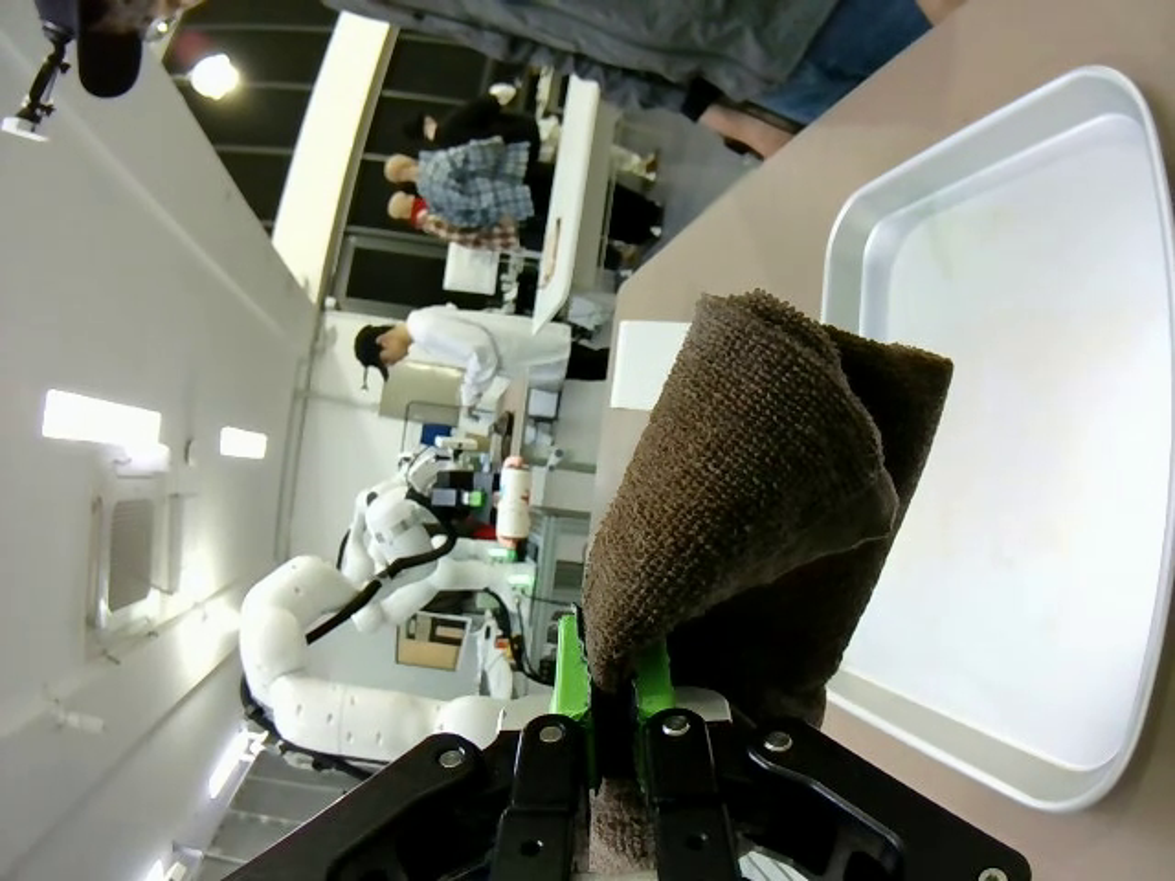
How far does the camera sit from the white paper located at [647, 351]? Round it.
78 centimetres.
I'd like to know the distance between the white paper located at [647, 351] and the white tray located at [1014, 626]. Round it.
56 centimetres.
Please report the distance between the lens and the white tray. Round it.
29 centimetres.
